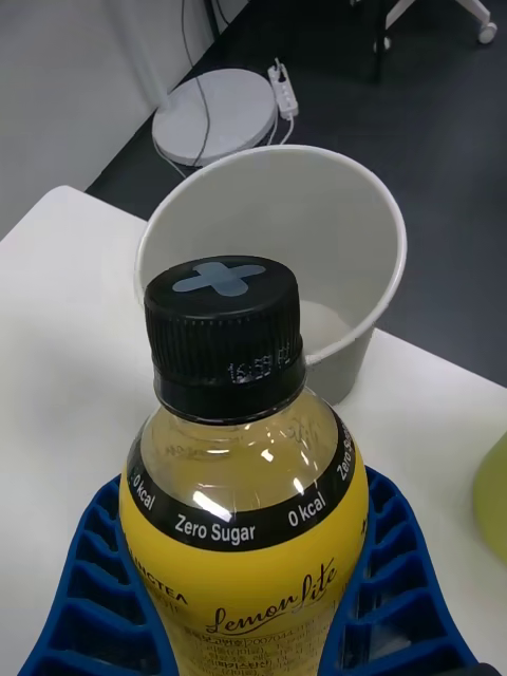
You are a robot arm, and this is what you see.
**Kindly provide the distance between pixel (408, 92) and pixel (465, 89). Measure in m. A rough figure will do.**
0.2 m

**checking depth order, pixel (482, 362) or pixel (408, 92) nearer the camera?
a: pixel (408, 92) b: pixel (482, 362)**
b

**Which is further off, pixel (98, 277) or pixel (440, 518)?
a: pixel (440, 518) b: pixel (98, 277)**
b

